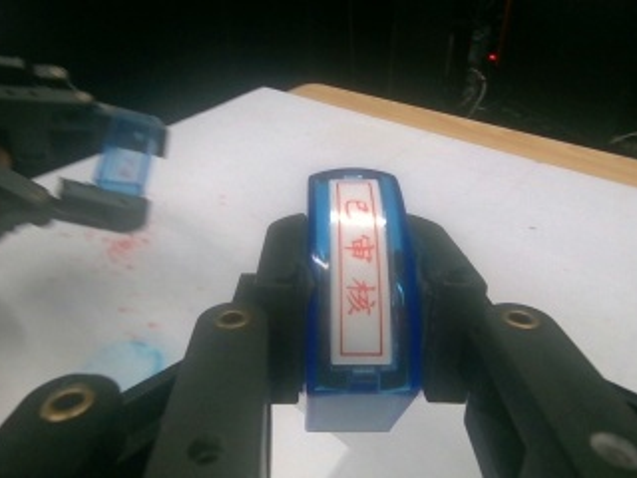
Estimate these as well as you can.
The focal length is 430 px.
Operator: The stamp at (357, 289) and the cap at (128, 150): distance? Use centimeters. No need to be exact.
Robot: 18 cm
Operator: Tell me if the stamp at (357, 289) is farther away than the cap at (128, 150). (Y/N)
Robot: N
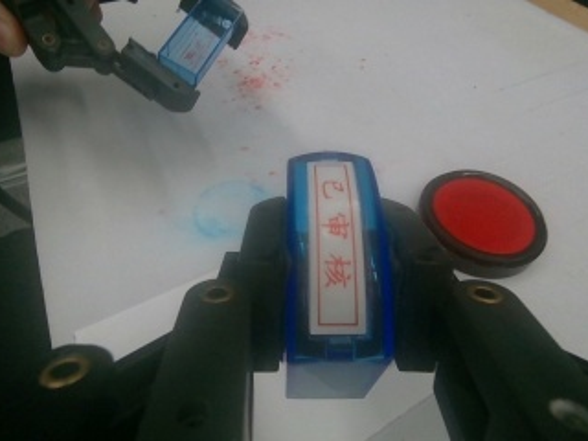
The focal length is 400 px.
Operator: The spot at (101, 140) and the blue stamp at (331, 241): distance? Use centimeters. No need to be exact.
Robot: 24 cm
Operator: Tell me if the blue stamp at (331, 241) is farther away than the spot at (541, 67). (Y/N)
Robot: N
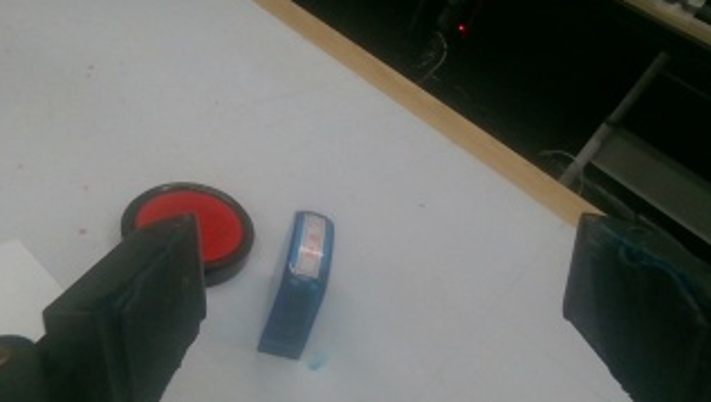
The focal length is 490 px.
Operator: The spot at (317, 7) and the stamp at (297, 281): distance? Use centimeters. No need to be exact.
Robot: 141 cm
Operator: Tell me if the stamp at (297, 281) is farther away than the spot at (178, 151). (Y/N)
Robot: N
